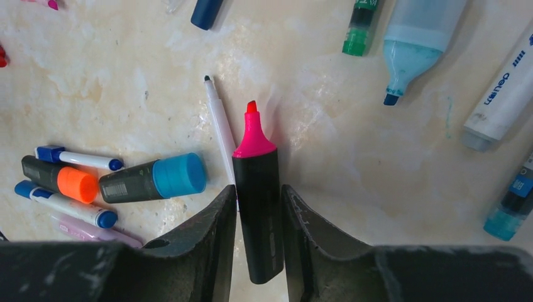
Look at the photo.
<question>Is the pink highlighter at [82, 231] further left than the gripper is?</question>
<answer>Yes</answer>
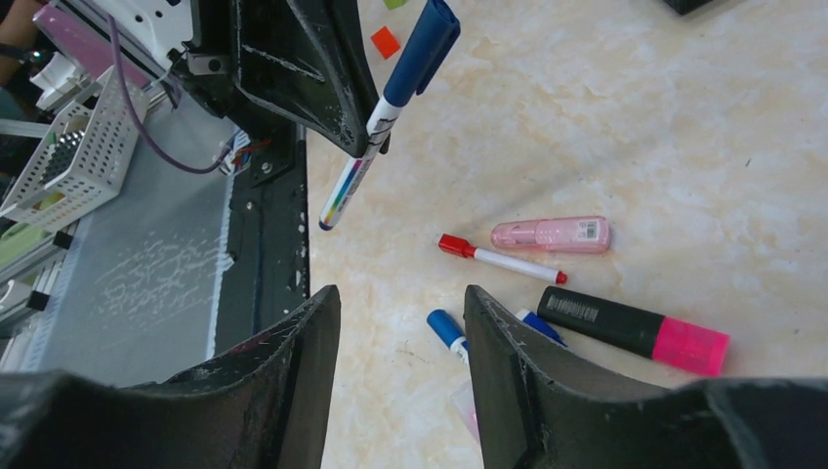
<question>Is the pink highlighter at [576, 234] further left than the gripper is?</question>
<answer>No</answer>
